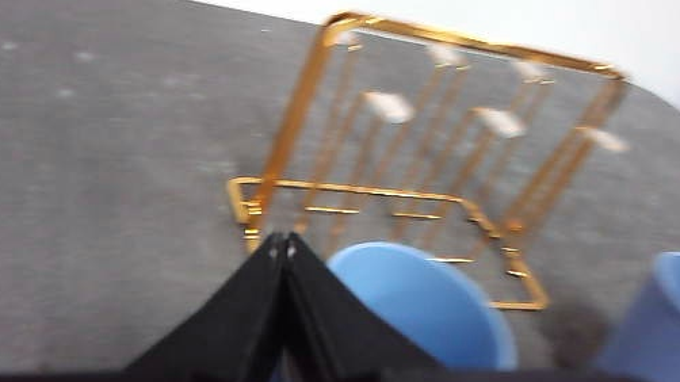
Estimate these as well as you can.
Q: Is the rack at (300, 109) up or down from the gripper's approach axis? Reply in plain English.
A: For pointing at the rack at (300, 109), the required vertical shift in gripper coordinates is down.
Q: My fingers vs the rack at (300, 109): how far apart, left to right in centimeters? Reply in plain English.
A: Relative to the jaws, the side-to-side position of the rack at (300, 109) is 1.1 cm to the right.
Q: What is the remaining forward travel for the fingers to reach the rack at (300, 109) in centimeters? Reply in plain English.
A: Along the tool axis, the rack at (300, 109) sits beyond the tool tip by 25.2 cm.
